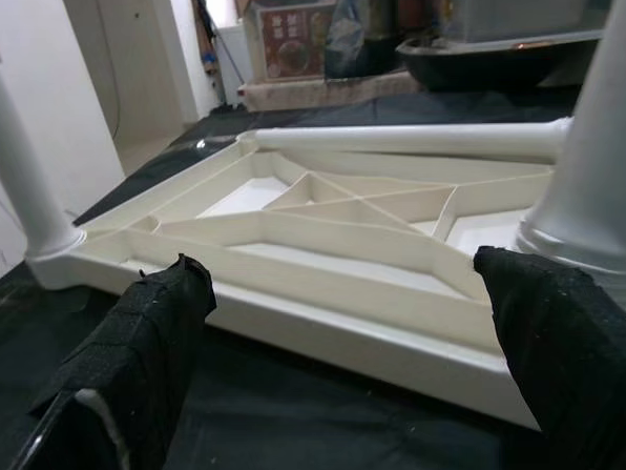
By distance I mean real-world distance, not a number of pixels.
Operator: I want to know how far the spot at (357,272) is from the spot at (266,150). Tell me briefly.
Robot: Best guess: 27.0 cm.
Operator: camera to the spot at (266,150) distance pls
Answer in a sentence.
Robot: The camera is 54.7 cm from the spot at (266,150).
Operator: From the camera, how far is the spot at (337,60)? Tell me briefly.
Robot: Approximately 106.5 cm.
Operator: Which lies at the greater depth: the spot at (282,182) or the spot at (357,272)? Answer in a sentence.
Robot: The spot at (282,182), it's more distant.
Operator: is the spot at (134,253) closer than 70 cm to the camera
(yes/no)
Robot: Yes
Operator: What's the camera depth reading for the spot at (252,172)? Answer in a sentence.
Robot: I'd say 53.5 cm.
